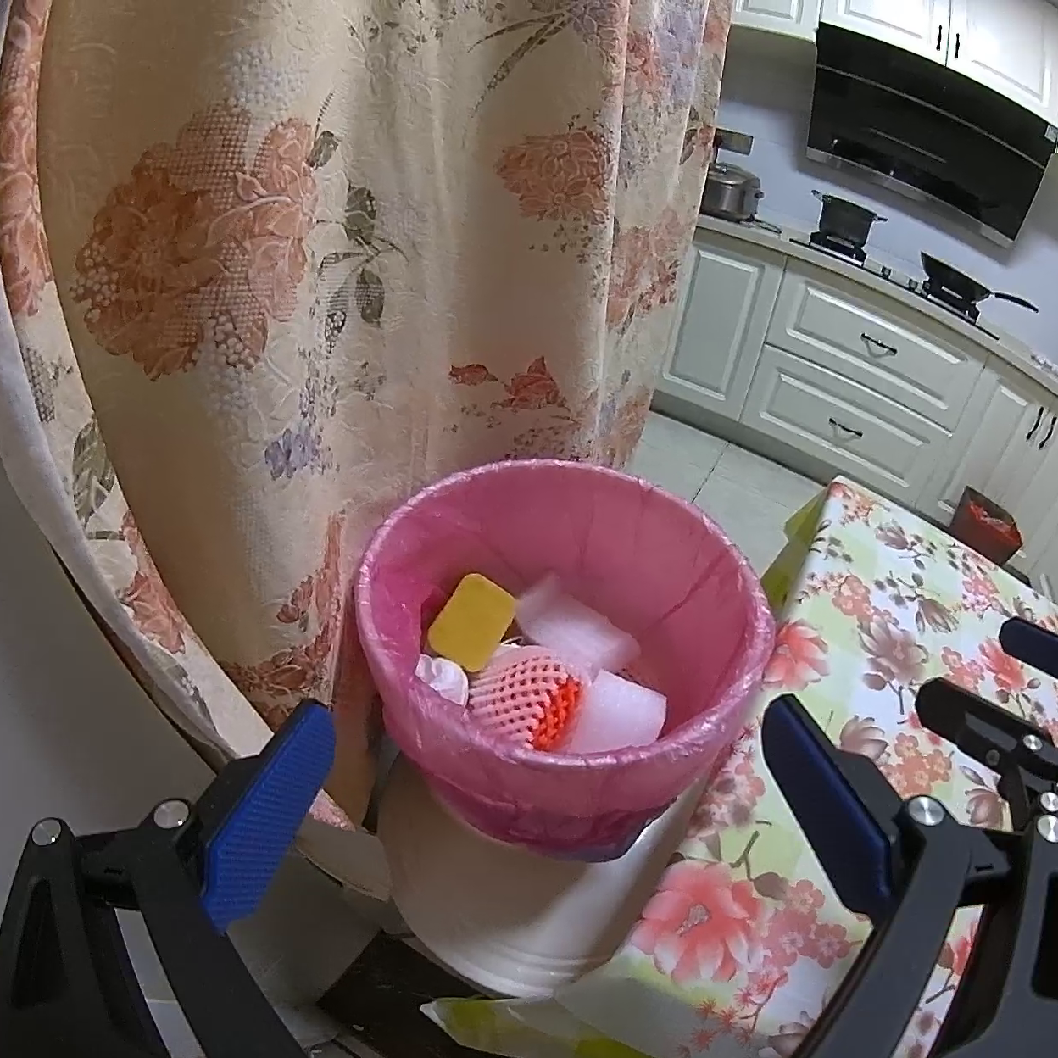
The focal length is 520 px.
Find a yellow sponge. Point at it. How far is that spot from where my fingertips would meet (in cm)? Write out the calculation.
Where the fingertips would meet: pixel (546, 695), depth ≈ 13.1 cm
Yellow sponge: pixel (471, 620), depth ≈ 39.2 cm
Forward = object depth - fingertip depth = 39.2 - 13.1 = 26.1 cm
Right of the fingertips ≈ -5.7 cm
Down from the fingertips ≈ 1.2 cm
Total distance = √(forward² + right² + down²) = √(26.1² + (-5.7)² + 1.2²) = 26.7 cm
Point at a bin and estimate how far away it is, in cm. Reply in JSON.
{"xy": [565, 670], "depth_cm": 33.5}
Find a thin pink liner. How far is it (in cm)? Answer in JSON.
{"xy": [721, 586], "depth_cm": 33.3}
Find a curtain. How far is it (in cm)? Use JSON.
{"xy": [348, 255], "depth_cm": 20.7}
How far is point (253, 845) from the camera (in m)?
0.072
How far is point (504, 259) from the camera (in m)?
0.291
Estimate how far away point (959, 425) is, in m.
1.295
